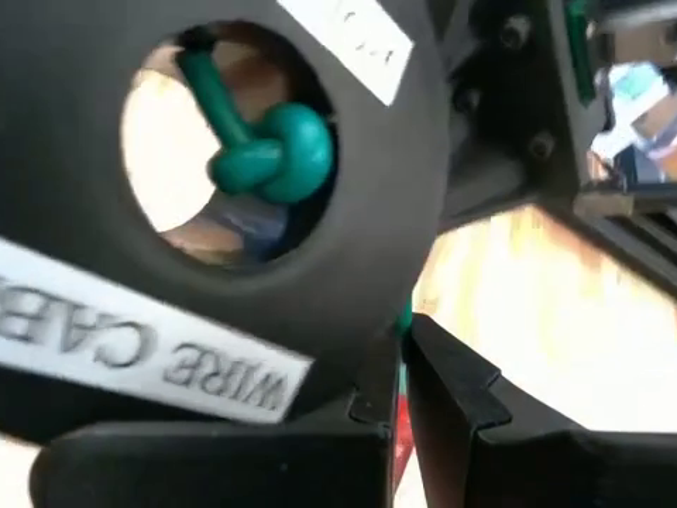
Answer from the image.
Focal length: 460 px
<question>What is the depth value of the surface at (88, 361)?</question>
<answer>38 millimetres</answer>
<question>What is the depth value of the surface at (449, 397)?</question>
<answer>65 millimetres</answer>
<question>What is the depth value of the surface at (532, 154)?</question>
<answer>98 millimetres</answer>
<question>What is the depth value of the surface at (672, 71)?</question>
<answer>624 millimetres</answer>
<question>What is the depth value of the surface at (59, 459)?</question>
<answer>35 millimetres</answer>
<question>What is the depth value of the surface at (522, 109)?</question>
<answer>93 millimetres</answer>
